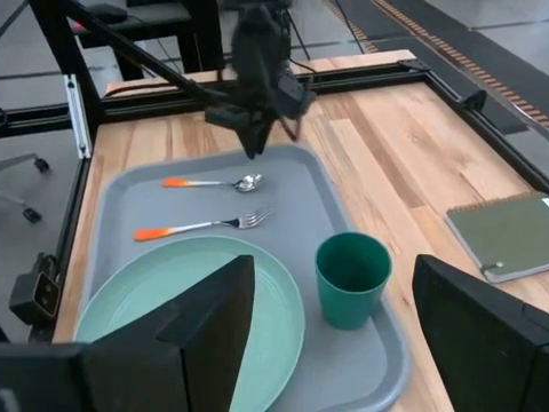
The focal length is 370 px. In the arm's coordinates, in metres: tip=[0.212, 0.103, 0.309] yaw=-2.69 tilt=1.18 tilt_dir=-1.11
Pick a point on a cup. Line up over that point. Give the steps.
Cup: at (353, 256)
Spot straight below the gripper: below the picture
Offset right in the picture: about 0.045 m
Offset up in the picture: about 0.204 m
Picture right, in the arm's axes = (cos(yaw), sin(yaw)) = (cos(-2.69), sin(-2.69)) = (-0.900, -0.436)
Picture up, in the arm's axes = (-sin(yaw), cos(yaw)) = (0.436, -0.900)
Move = offset right * picture right + offset up * picture up = 0.045 * (-0.900, -0.436) + 0.204 * (0.436, -0.900) = (0.048, -0.203) m
Goal = tip + move = (0.212, 0.103) + (0.048, -0.203) = (0.260, -0.100) m
Length of the move = sqrt(0.048^2 + (-0.203)^2) = 0.209 m
Lined up before the move (within 0.02 m)? 0.209 >= 0.02, so no
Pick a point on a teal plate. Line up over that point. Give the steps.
Teal plate: at (165, 272)
Spot straight below the gripper: below the picture
Offset right in the picture: about -0.198 m
Offset up in the picture: about 0.226 m
Picture right, in the arm's axes = (cos(yaw), sin(yaw)) = (cos(-2.69), sin(-2.69)) = (-0.900, -0.436)
Picture up, in the arm's axes = (-sin(yaw), cos(yaw)) = (0.436, -0.900)
Move = offset right * picture right + offset up * picture up = -0.198 * (-0.900, -0.436) + 0.226 * (0.436, -0.900) = (0.277, -0.117) m
Goal = tip + move = (0.212, 0.103) + (0.277, -0.117) = (0.489, -0.014) m
Length of the move = sqrt(0.277^2 + (-0.117)^2) = 0.301 m
Lined up before the move (within 0.02 m)? 0.301 >= 0.02, so no
